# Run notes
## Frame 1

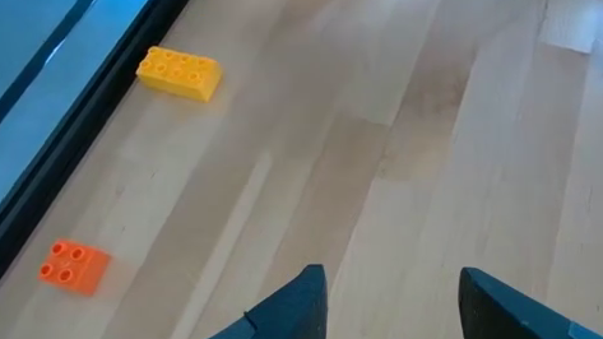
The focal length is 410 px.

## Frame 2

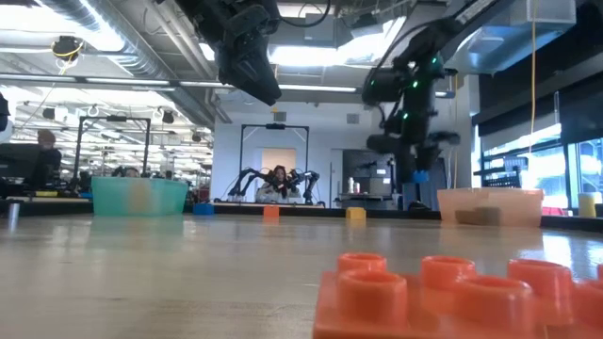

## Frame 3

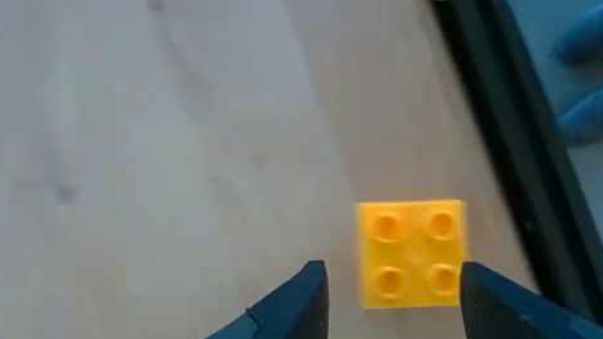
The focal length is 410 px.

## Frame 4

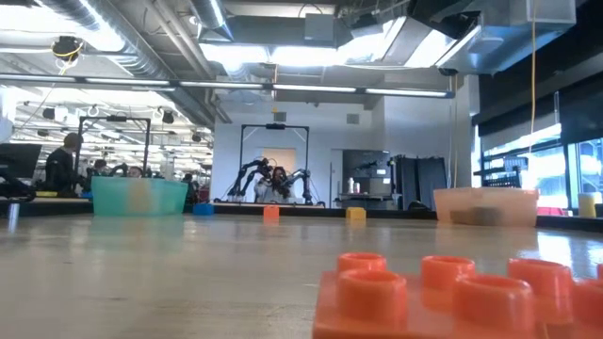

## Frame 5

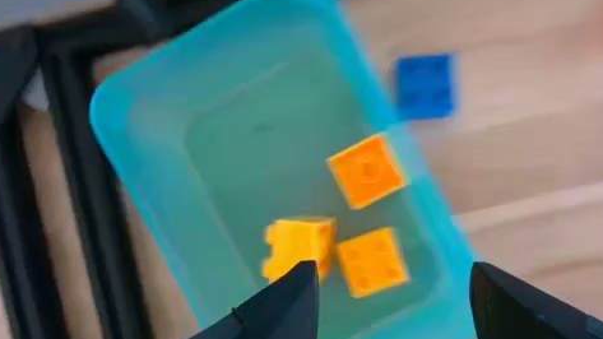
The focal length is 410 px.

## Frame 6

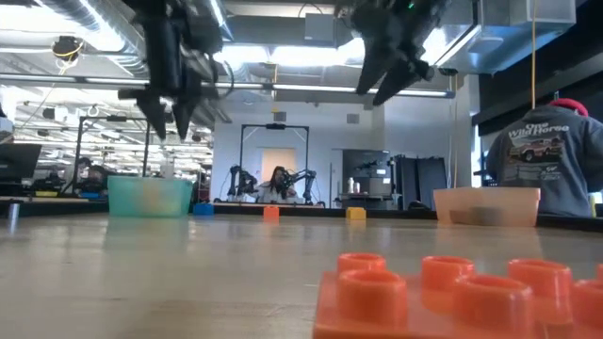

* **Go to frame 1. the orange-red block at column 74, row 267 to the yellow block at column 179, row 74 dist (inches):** 7
